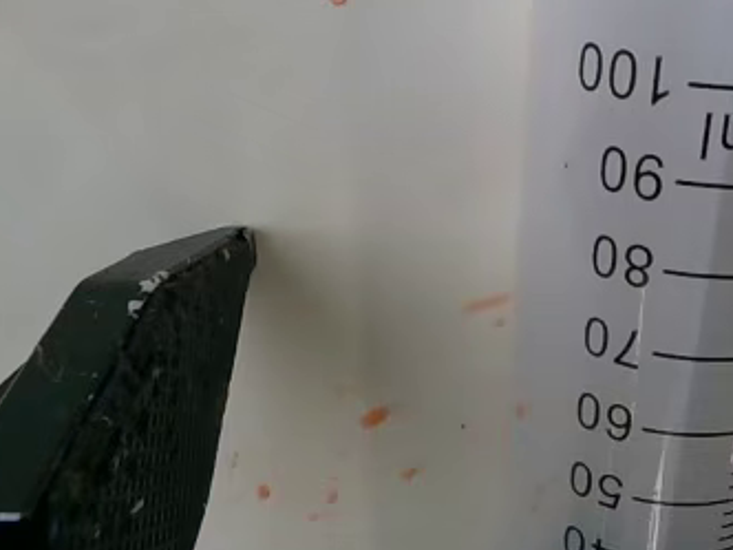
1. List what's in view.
A dark gripper finger, a clear container with a printed ml scale, and a pale surface with orange marks.
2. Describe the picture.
A worn dark gripper finger reaches over a pale, orange-spotted surface, with a see-through measuring container on the right whose numbers appear upside down.
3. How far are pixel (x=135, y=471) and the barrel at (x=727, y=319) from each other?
Around 5.5 cm.
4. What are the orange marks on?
A pale, whitish surface.
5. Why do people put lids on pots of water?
A lid traps heat, so the water boils faster.
